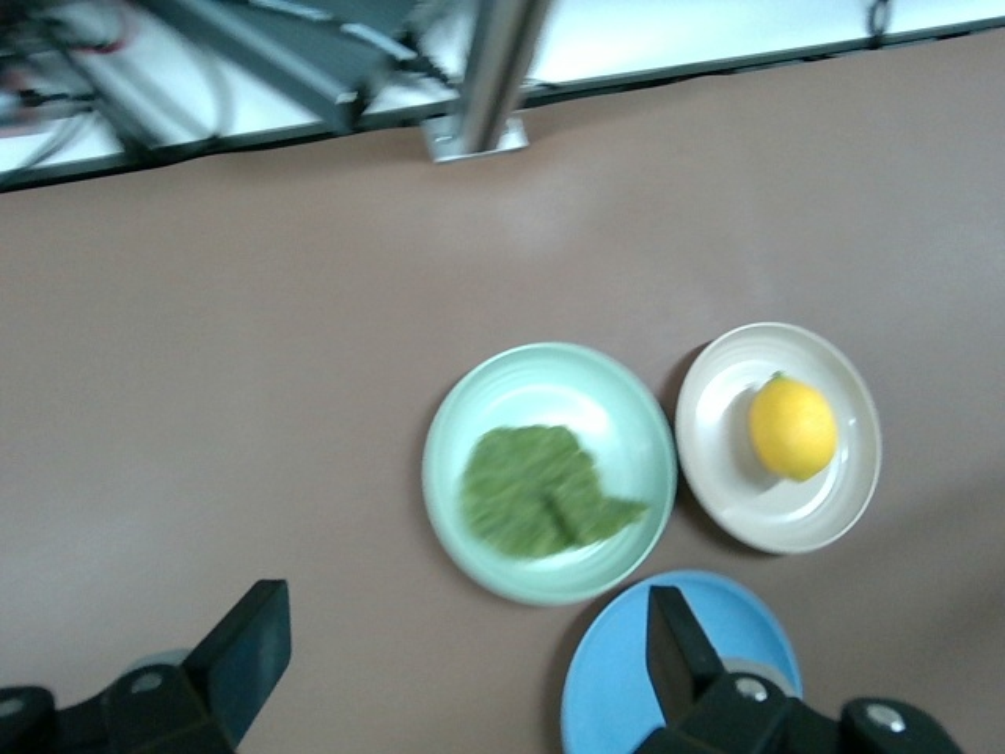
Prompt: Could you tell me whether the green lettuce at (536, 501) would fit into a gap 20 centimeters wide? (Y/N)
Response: Y

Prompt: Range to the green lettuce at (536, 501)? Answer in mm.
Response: 476

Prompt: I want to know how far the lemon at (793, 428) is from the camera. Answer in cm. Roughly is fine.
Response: 50

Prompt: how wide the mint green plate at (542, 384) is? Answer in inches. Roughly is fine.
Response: 8

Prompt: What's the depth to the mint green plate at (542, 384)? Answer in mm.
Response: 509

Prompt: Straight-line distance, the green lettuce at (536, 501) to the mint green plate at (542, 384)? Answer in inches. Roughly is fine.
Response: 4

